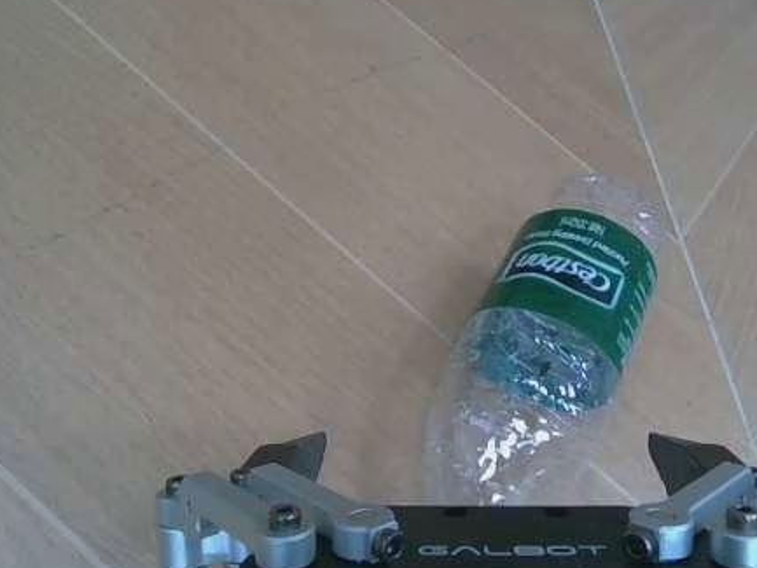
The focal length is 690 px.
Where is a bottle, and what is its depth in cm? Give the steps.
Position in the image: (535, 364)
Endpoints: (468, 323), (622, 370)
Apparent size = sqrt((622 - 468)^2 + (370 - 323)^2) = 161 px
Physical size: about 5.7 cm
Distance = focal length * physical size / apparent size = 690 * 5.7 / 161 = 24.4 cm
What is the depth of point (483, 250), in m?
0.317
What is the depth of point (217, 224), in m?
0.275
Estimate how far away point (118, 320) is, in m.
0.242
